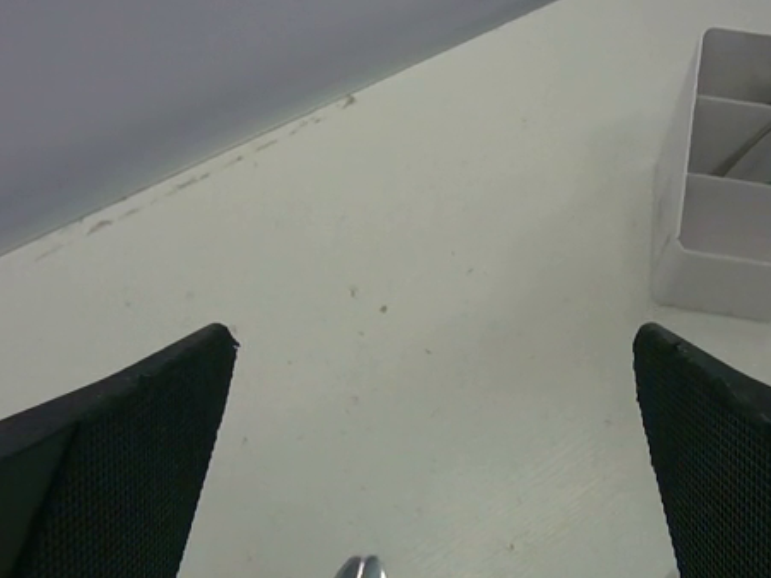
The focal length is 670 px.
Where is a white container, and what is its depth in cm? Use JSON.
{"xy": [737, 240], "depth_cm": 48.2}
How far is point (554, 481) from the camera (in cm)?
41.7
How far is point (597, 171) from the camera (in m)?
0.558
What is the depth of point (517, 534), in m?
0.400
